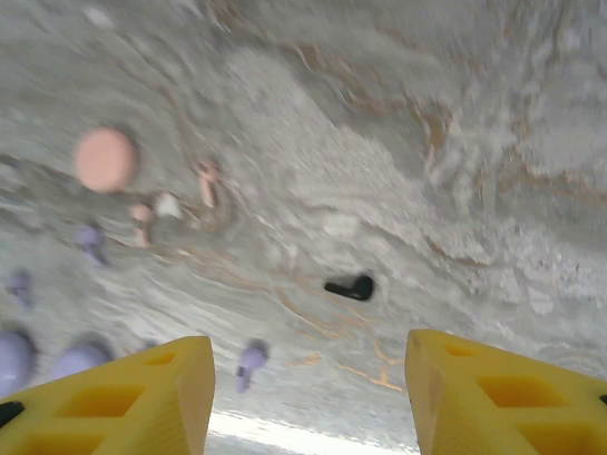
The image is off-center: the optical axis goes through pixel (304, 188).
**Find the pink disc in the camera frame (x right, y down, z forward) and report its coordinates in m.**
(-0.151, -0.024, 0.327)

